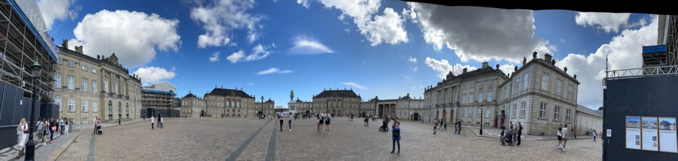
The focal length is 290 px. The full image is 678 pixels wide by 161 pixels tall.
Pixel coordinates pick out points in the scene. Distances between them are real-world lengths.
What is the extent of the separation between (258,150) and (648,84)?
16.1 m

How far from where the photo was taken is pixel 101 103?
4356cm

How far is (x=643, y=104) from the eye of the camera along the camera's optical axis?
1141 cm

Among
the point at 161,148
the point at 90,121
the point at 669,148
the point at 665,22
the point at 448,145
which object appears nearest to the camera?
the point at 669,148

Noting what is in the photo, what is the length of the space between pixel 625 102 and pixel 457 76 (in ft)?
152

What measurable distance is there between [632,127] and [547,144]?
337 inches

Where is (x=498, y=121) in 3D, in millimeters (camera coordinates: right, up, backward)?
(22600, -5779, -41562)

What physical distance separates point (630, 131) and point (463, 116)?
41262mm

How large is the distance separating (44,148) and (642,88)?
1036 inches

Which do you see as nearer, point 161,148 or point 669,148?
point 669,148

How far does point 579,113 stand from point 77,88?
206ft

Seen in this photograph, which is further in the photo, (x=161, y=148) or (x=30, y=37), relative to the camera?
(x=30, y=37)

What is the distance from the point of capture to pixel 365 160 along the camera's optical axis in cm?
1161

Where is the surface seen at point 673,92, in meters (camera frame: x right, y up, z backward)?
(12.24, -0.45, -10.73)

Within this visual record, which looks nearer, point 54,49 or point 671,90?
point 671,90

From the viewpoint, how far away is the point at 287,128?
2798cm

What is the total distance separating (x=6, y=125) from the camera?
13.6 metres

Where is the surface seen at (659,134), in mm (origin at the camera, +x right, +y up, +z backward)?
(11940, -2037, -10922)

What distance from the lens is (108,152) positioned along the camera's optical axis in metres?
12.5

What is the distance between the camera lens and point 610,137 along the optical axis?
1203cm

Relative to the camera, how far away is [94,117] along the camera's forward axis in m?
41.6

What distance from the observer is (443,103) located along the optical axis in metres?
58.5

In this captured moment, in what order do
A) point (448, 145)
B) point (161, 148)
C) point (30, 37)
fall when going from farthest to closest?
point (30, 37) → point (448, 145) → point (161, 148)
